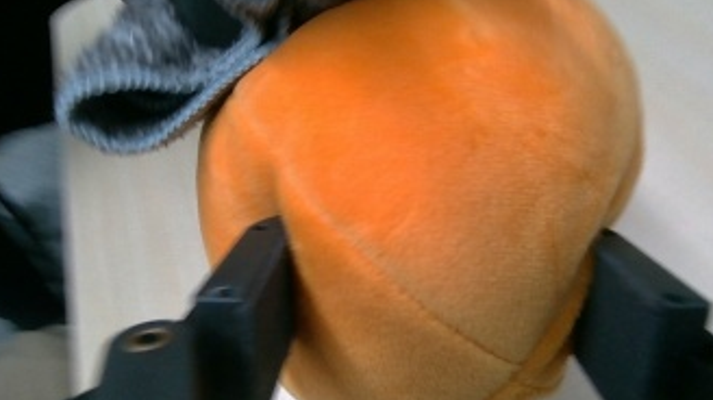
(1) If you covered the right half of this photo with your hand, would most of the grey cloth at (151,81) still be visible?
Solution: yes
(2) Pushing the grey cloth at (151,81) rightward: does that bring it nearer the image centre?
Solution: yes
